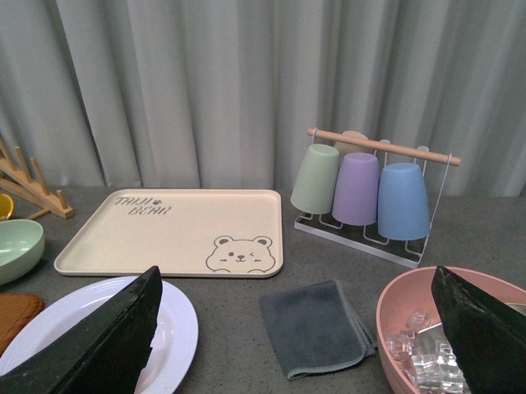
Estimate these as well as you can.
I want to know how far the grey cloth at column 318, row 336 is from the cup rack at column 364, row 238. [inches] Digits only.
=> 9.3
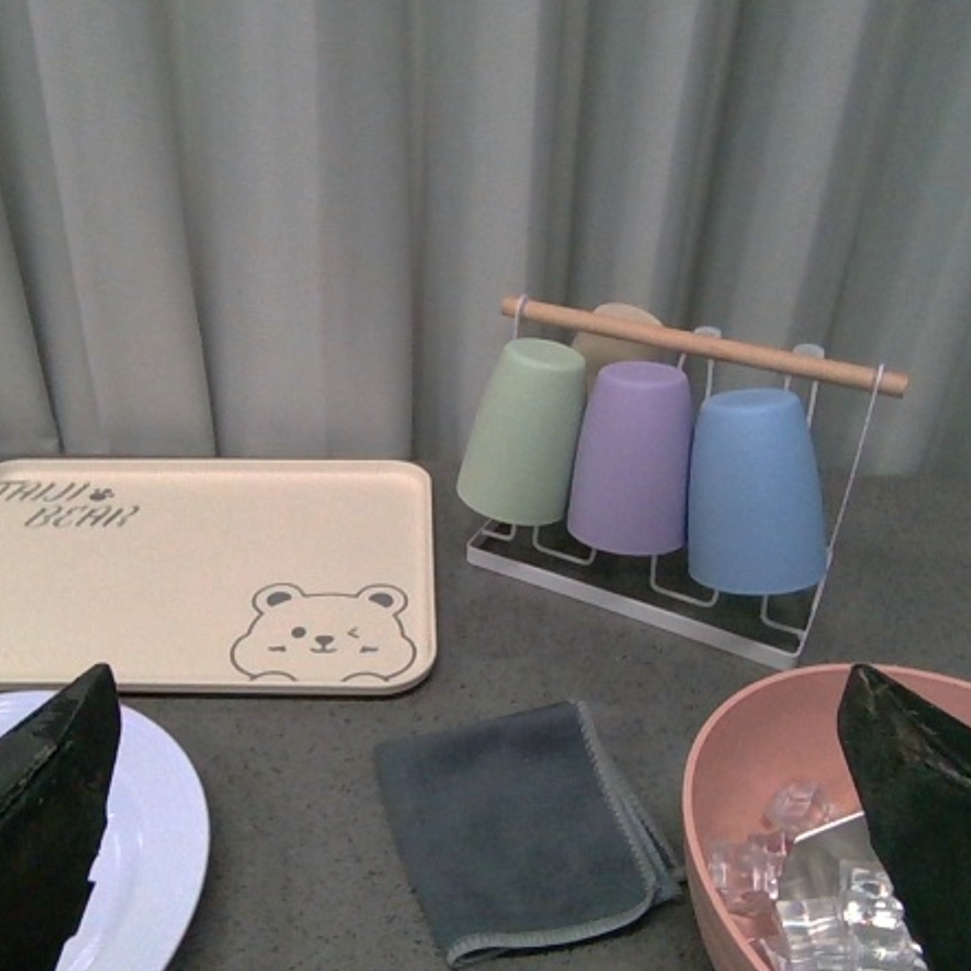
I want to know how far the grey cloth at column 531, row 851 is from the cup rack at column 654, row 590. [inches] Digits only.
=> 9.3
